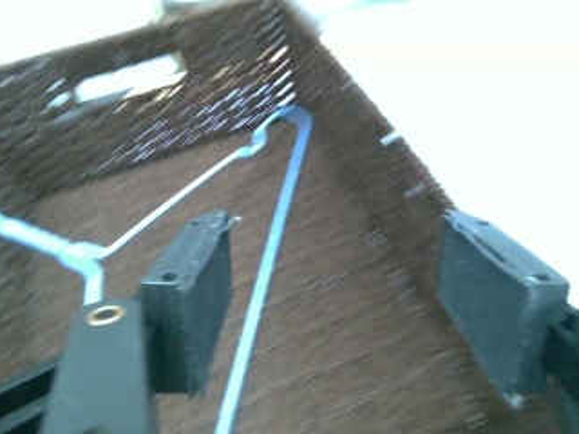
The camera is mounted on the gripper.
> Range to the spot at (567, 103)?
35.5 cm.
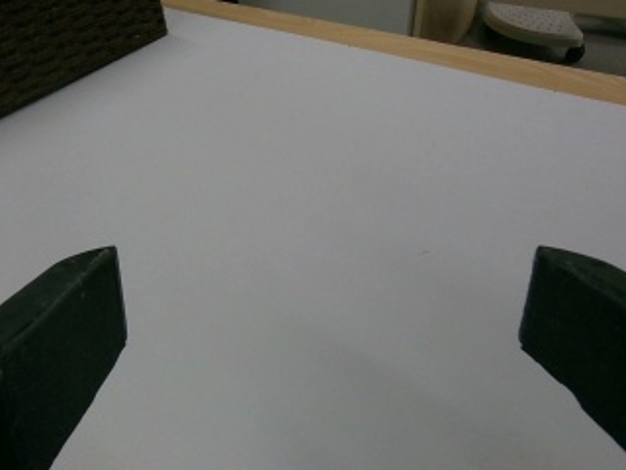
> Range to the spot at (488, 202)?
27.8 cm.
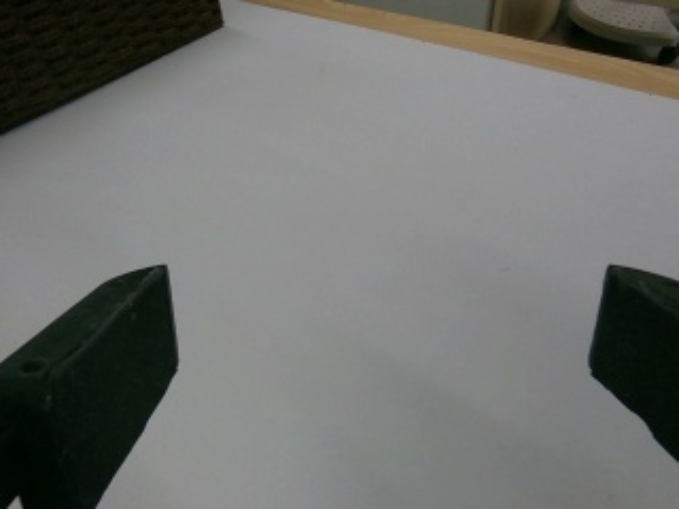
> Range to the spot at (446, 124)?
34.0 cm.
